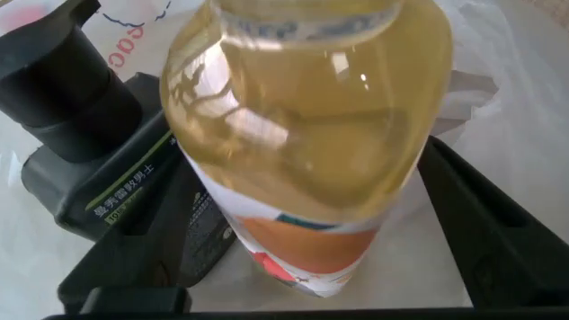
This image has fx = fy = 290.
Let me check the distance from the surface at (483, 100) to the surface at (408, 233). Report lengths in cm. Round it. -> It's about 10 cm.
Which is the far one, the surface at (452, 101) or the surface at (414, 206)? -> The surface at (452, 101) is more distant.
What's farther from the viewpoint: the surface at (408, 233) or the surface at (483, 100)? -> I'd go with the surface at (483, 100).
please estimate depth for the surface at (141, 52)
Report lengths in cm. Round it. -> Looks like 20 cm.
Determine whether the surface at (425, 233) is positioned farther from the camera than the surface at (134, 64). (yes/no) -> No.
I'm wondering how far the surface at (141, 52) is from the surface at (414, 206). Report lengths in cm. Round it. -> It comes to 20 cm.
